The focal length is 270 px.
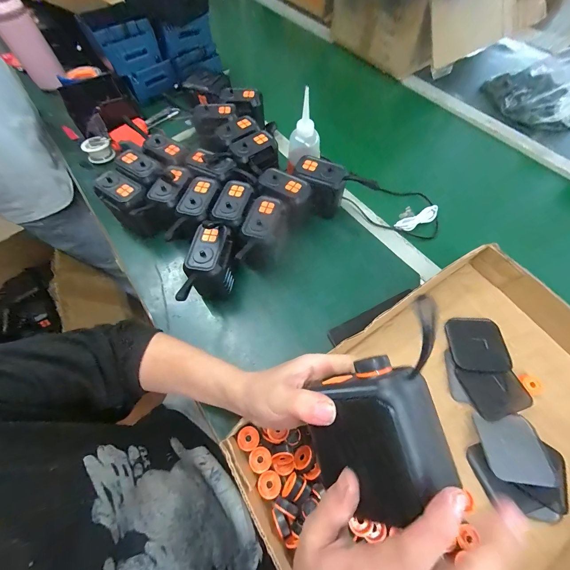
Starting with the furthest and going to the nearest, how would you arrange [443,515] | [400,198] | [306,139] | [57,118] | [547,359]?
[57,118] → [400,198] → [306,139] → [547,359] → [443,515]

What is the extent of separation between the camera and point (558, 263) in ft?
2.35

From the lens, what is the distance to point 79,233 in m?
0.66

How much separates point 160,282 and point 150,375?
0.18 metres

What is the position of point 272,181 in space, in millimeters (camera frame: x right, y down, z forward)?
(-20, -167, 435)

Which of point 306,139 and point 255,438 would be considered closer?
point 255,438

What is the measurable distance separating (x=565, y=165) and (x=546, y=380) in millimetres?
503

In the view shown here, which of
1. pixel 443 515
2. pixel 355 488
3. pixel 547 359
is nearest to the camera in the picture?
pixel 443 515

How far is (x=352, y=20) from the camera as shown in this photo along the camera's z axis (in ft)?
2.61

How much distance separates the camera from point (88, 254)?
2.334 feet

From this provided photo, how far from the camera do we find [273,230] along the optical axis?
15.72 inches

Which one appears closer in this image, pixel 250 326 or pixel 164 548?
pixel 164 548

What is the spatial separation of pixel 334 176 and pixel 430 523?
432 mm

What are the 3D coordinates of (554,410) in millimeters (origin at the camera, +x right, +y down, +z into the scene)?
(354, 165, 355)

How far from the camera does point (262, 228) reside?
1.301 feet

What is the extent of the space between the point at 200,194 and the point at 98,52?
1.789ft

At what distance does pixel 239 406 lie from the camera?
26.0 cm

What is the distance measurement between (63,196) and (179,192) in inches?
14.29

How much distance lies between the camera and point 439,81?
68.8cm

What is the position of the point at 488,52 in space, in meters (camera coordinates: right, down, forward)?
(0.574, -0.656, 0.762)

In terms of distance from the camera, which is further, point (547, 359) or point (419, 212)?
point (419, 212)

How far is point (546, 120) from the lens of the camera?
606 mm

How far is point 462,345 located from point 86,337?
1.631 ft
